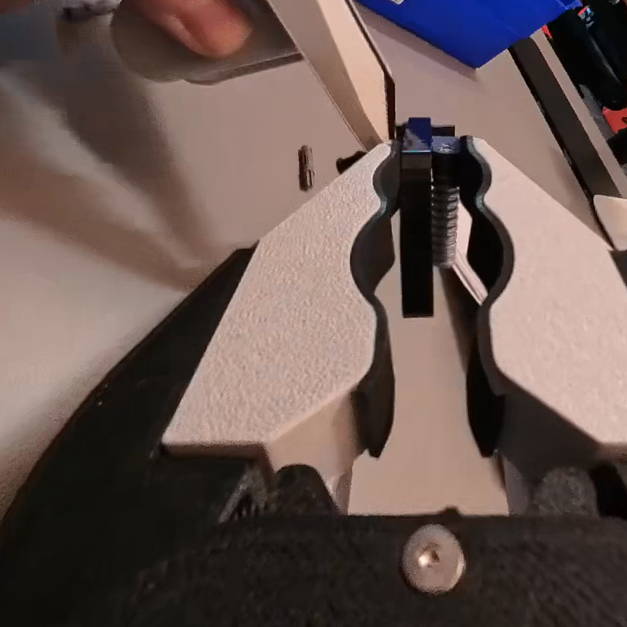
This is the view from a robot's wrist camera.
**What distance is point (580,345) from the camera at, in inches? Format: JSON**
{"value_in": 2.8}

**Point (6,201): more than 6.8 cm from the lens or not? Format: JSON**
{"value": true}

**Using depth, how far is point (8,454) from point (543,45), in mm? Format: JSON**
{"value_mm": 703}

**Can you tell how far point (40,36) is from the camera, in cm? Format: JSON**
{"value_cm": 19.0}

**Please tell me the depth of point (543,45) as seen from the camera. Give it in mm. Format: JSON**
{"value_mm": 602}

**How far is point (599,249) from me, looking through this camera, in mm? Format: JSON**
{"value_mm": 85}

